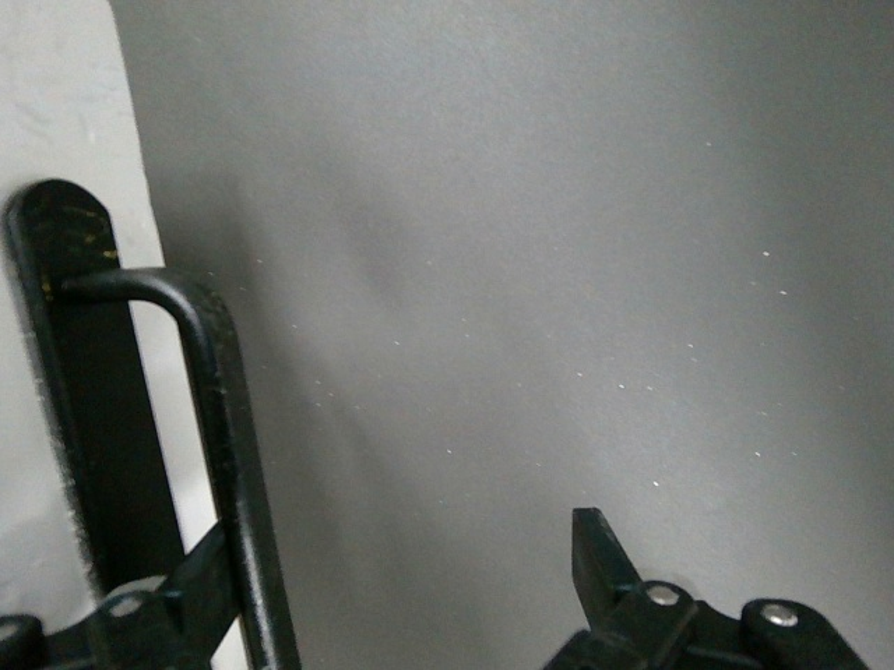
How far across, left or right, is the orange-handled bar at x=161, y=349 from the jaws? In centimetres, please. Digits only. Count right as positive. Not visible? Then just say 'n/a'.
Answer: n/a
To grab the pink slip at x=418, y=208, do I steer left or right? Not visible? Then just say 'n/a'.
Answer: n/a
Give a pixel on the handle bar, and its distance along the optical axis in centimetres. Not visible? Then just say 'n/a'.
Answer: x=225, y=462, 12.5 cm
